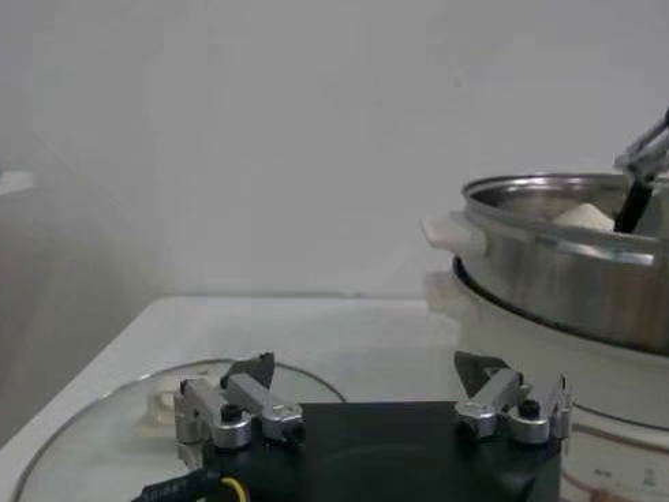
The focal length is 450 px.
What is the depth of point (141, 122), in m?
0.652
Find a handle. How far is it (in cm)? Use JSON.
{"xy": [452, 232], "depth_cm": 36.0}
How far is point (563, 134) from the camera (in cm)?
64.4
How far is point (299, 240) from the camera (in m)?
0.701
